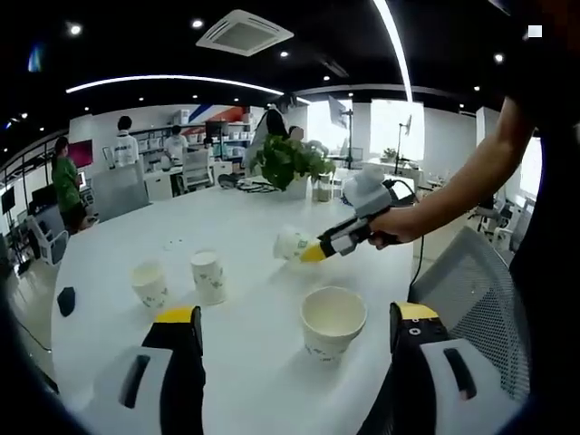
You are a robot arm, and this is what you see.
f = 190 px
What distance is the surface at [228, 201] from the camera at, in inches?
35.3 inches

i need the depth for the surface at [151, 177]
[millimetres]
2182 millimetres

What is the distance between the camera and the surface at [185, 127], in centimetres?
443.4 centimetres

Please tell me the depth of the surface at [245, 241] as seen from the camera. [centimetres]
52.9 centimetres

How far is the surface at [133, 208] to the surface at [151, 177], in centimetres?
149.7 centimetres

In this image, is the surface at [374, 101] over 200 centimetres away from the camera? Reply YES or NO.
YES

